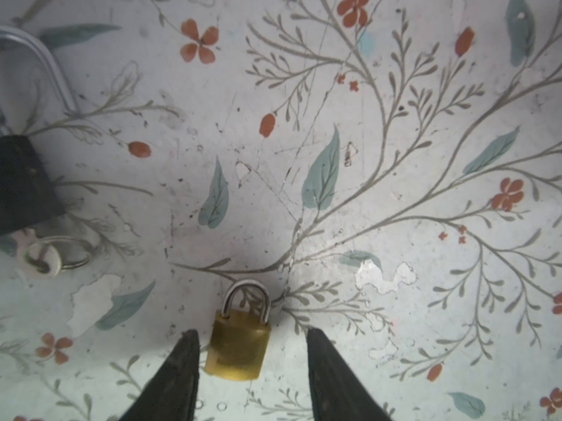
[request] Suppose a fan blew on the ringed key at [40, 259] from the side that faces the centre of the picture. Which way would it get pushed, left or right?
[reply] Left.
[request] Cutting the print down the middle and keeping only the left piece, would you still have most of the ringed key at [40, 259]?
[reply] Yes.
